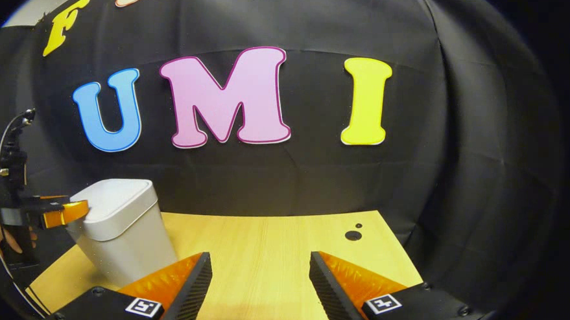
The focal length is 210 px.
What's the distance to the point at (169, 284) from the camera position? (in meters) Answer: The depth is 0.083 meters.
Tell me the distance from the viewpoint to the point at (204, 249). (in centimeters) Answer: That's 54.1 centimeters.
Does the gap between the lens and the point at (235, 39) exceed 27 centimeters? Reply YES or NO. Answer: YES
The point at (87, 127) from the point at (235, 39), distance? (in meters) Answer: About 0.613 meters, straight-line.
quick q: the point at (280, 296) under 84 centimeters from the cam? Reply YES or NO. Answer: YES
